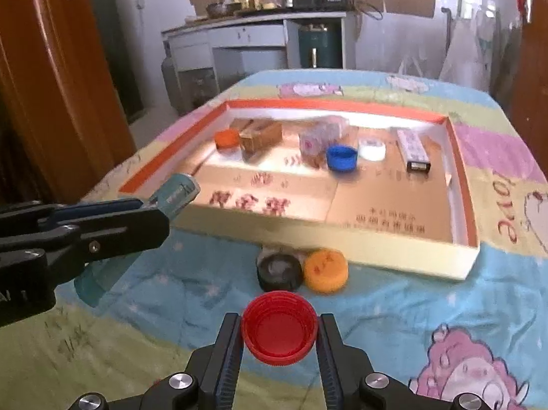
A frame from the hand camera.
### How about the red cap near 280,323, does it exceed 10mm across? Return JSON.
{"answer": true}

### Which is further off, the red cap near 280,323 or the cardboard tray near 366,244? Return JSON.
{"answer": "cardboard tray"}

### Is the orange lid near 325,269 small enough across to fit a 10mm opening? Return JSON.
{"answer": false}

